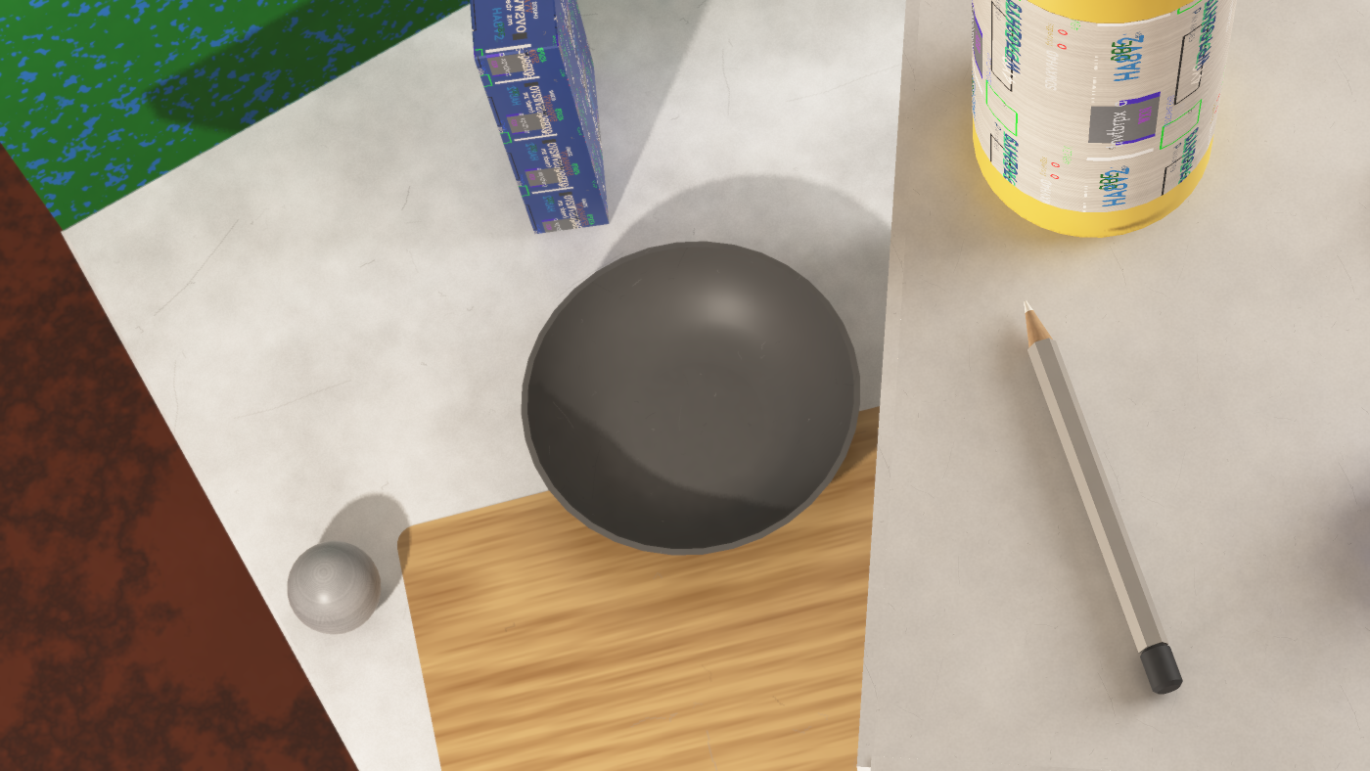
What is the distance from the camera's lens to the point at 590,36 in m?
1.360

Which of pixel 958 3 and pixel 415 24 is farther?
pixel 415 24

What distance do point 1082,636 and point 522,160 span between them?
632 mm

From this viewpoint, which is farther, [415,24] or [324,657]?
[415,24]

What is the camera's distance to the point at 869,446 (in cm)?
125.4

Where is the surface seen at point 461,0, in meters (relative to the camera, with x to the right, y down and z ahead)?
(-0.135, -0.233, 1.594)

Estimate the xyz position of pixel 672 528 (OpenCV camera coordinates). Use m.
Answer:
(-0.006, 0.067, 1.233)

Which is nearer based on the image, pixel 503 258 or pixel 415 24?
pixel 503 258

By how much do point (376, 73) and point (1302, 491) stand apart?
2.567 ft

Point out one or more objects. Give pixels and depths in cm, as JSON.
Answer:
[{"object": "box", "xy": [544, 107], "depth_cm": 120.3}, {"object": "bowl", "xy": [690, 398], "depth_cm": 126.8}]

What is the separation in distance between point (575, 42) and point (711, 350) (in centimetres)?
16.2

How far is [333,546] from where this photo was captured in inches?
48.07

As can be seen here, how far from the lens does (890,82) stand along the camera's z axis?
1.331 m

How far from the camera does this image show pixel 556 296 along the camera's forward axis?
1303mm

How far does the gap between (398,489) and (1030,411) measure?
0.625m

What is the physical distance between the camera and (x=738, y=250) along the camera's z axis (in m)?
1.256

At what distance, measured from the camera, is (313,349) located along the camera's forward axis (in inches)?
51.37

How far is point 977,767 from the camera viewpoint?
25.75 inches
